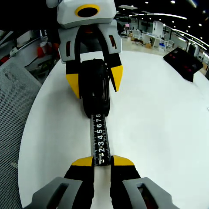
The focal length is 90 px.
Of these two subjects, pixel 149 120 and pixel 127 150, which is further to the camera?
pixel 149 120

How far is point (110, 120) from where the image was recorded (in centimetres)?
15.9

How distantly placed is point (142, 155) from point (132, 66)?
0.274 meters

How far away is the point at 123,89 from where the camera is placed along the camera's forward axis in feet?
0.695

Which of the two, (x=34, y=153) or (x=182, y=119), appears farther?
(x=182, y=119)

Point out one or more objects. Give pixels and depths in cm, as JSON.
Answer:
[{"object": "blade", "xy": [99, 135], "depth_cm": 13.0}]

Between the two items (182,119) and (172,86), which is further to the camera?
(172,86)

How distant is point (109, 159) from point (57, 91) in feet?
0.701

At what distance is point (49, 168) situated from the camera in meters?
0.102

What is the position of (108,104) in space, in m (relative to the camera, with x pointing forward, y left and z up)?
(0.160, -0.007, 0.000)

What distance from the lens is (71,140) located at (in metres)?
0.136

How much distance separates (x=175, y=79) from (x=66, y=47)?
0.352m

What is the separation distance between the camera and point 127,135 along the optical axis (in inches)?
5.51

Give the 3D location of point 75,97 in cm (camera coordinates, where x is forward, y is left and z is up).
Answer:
(20.8, 6.6, 1.7)

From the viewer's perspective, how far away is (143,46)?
2.907 meters

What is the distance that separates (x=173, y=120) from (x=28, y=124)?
321mm

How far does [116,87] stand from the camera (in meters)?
0.162

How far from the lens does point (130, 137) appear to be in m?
0.137
